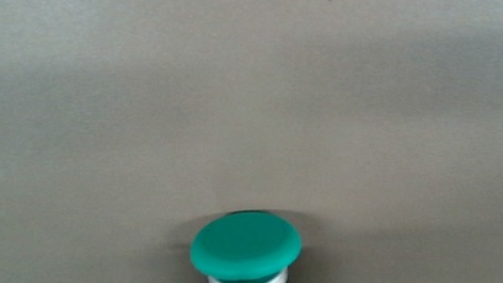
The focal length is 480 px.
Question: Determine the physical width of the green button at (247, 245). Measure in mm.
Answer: 38 mm.

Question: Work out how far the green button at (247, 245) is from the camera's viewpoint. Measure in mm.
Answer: 166 mm.

